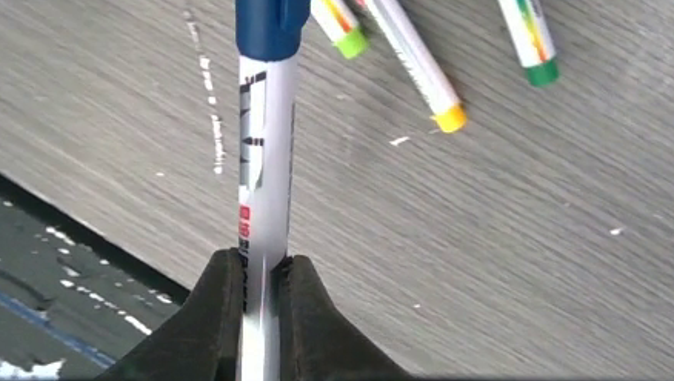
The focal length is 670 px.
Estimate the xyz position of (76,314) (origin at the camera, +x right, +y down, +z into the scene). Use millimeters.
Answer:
(-129, 61, 317)

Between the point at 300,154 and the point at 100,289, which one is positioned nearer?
the point at 300,154

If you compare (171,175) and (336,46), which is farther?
(171,175)

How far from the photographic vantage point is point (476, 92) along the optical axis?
0.727ft

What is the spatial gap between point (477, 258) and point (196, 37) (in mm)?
130

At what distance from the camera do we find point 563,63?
0.211 metres

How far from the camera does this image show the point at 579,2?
0.201 m

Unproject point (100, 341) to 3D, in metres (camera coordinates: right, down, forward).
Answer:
(-0.118, 0.075, 0.321)

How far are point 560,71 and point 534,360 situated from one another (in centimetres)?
11.8

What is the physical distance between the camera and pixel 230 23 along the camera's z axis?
0.228 meters

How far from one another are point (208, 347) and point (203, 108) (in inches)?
6.72

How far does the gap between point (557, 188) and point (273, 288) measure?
0.477 ft

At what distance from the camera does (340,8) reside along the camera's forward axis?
20.9 cm

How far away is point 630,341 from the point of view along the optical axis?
10.03 inches

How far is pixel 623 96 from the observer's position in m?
0.212

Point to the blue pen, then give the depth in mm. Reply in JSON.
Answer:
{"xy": [268, 137], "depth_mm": 117}

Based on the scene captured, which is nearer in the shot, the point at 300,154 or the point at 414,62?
the point at 414,62

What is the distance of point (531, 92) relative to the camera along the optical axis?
0.715 feet
